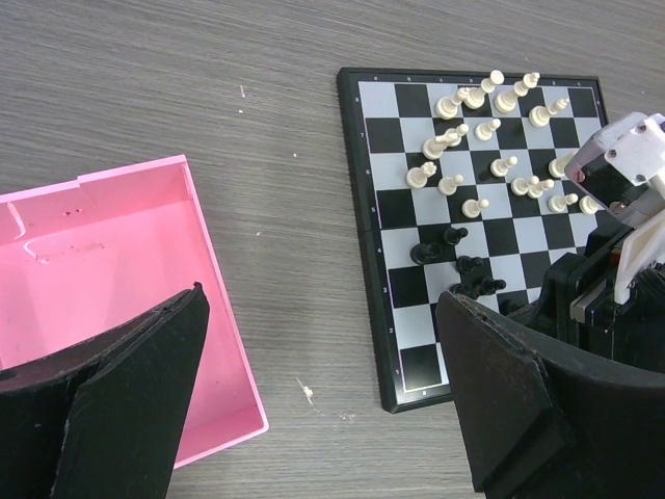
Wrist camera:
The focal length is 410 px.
If this image were displayed mirrored, would the part of the pink box at (98, 246) show up on the right or left half? Right
If the board at (517, 238) slid sideways at a constant speed, which way, right or left, would get it out of the photo later? Left
